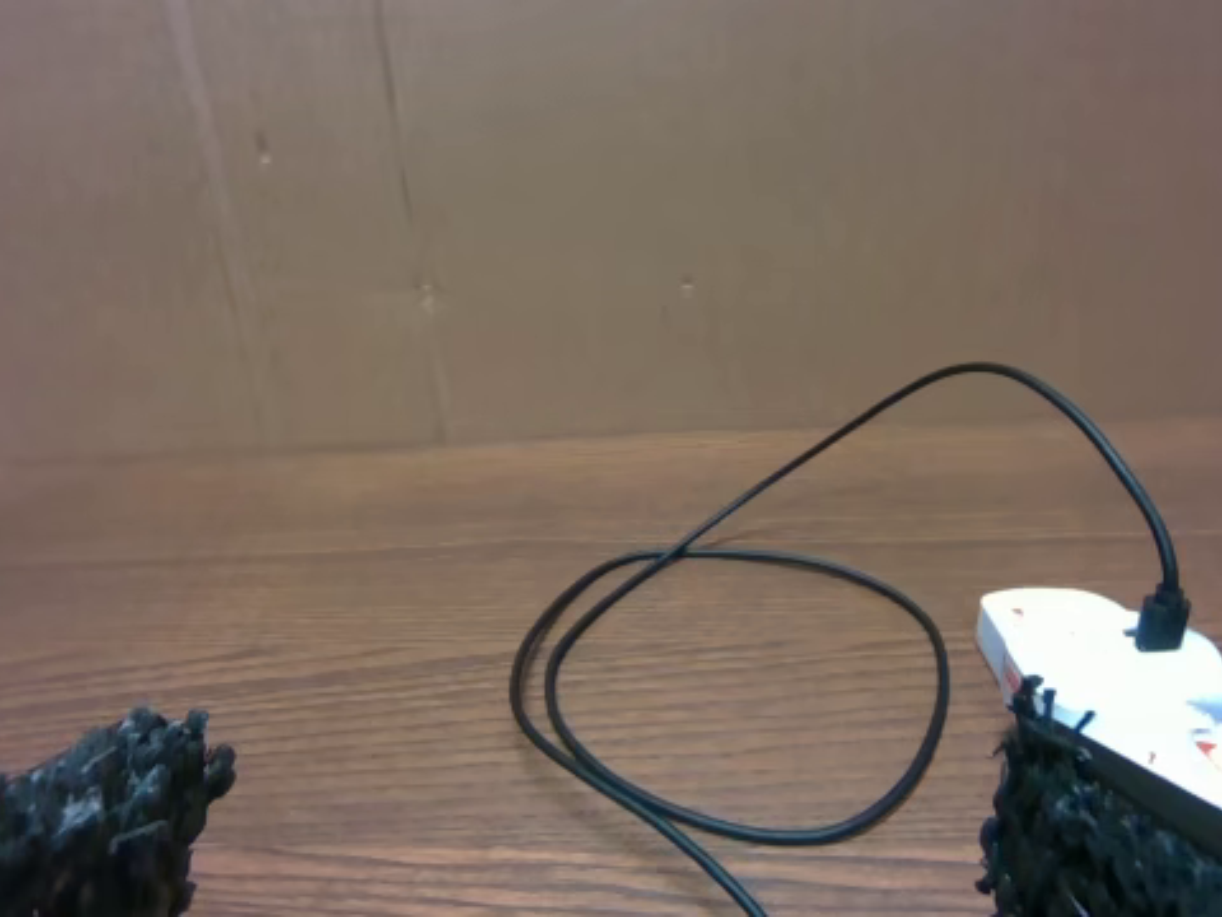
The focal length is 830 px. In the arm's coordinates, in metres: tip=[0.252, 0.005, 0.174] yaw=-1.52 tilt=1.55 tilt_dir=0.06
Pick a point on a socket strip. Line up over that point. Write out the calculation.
Socket strip: pixel (1113, 655)
Where the gripper would land: below the image
Error right in the image ~ 0.170 m
Error up in the image ~ 0.166 m
Image right, in the arm's axes = (cos(yaw), sin(yaw)) = (cos(-1.52), sin(-1.52)) = (0.051, -0.999)
Image up, in the arm's axes = (-sin(yaw), cos(yaw)) = (0.999, 0.051)
Move = error right * image right + error up * image up = 0.170 * (0.051, -0.999) + 0.166 * (0.999, 0.051) = (0.175, -0.161) m
Goal = tip + move = (0.252, 0.005) + (0.175, -0.161) = (0.427, -0.156) m
Distance to move = sqrt(0.175**2 + (-0.161)**2) = 0.238 m
Lined up already (within 0.02 m)? 0.238 >= 0.02, so no
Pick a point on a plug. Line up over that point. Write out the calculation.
Plug: pixel (1162, 615)
Where the gripper would land: below the image
Error right in the image ~ 0.184 m
Error up in the image ~ 0.167 m
Image right, in the arm's axes = (cos(yaw), sin(yaw)) = (cos(-1.52), sin(-1.52)) = (0.051, -0.999)
Image up, in the arm's axes = (-sin(yaw), cos(yaw)) = (0.999, 0.051)
Move = error right * image right + error up * image up = 0.184 * (0.051, -0.999) + 0.167 * (0.999, 0.051) = (0.176, -0.175) m
Goal = tip + move = (0.252, 0.005) + (0.176, -0.175) = (0.428, -0.170) m
Distance to move = sqrt(0.176**2 + (-0.175)**2) = 0.248 m
Lined up already (within 0.02 m)? 0.248 >= 0.02, so no
